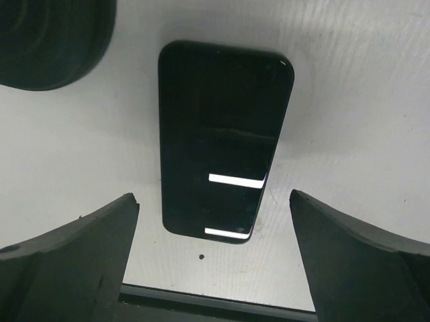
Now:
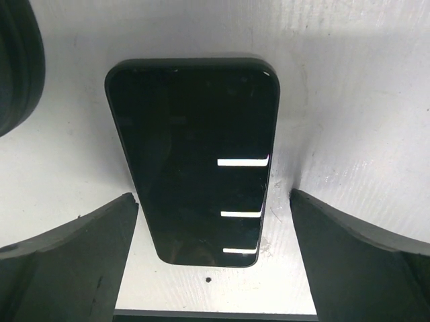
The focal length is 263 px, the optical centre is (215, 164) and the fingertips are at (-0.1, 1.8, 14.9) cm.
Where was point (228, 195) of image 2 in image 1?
[235, 166]
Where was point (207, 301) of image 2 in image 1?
[195, 281]
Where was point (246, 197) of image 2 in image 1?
[252, 170]
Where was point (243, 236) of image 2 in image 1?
[242, 211]
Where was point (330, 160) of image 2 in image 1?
[324, 150]
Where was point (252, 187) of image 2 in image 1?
[258, 162]
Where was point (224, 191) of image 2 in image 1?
[234, 162]
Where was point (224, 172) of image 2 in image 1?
[237, 145]
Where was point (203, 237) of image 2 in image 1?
[207, 206]
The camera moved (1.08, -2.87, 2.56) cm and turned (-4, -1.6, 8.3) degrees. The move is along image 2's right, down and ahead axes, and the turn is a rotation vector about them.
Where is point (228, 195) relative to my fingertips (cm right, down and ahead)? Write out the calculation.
Match in image 1: (235, 166)
Lens distortion: small
Without the rotation = (235, 166) rotated by (4, 1.6, -8.3) degrees = (241, 144)
Disparity in y = 144 - 195 = -51 px
Pixels from centre = 144 - 164 = -20 px
Depth = (focal length * move down - pixels from centre * move ahead) / disparity = (263 * (-2.87) - (-20) * 2.56) / (-51) = (-754.81 - (-51.2)) / (-51) = -703.61 / (-51) = 13.8 cm
Right of the camera = (x - centre x) * depth / focal length = (228 - 215) * 13.8 / 263 = 0.7 cm
Down from the camera = (y - centre y) * depth / focal length = (195 - 164) * 13.8 / 263 = 1.6 cm
Offset = (right, down, depth) - fingertips = (0.7, 1.6, 13.8) - (-0.1, 1.8, 14.9) = (0.8, -0.2, -1.1) cm
Between the fingers? yes
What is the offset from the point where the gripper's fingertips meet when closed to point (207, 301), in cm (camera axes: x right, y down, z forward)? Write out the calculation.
Match in image 1: (195, 281)
Lens distortion: small
Without the rotation = (195, 281) rotated by (4, 1.6, -8.3) degrees = (218, 261)
Disparity in y = 261 - 301 = -40 px
Pixels from centre = 261 - 164 = 97 px
Depth = (focal length * move down - pixels from centre * move ahead) / disparity = (263 * (-2.87) - 97 * 2.56) / (-40) = (-754.81 - 248.32) / (-40) = -1003.13 / (-40) = 25.1 cm
Right of the camera: about -0.8 cm
Down from the camera: about 13.3 cm
Offset = (right, down, depth) - fingertips = (-0.8, 13.3, 25.1) - (-0.1, 1.8, 14.9) = (-0.7, 11.5, 10.2) cm
Between the fingers? no
